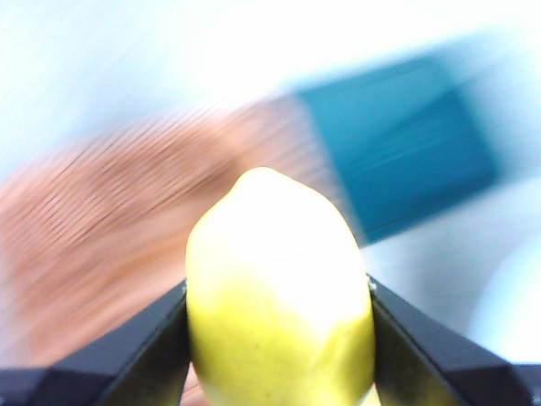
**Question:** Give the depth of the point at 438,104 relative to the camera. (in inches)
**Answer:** 15.7in

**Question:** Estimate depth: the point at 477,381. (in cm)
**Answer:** 6.5cm

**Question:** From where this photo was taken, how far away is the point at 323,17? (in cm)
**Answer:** 39.5cm

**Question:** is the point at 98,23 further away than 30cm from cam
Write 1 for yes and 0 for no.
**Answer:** 1

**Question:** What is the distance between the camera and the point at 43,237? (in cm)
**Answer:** 28.9cm

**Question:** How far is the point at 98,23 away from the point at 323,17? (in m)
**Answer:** 0.201m

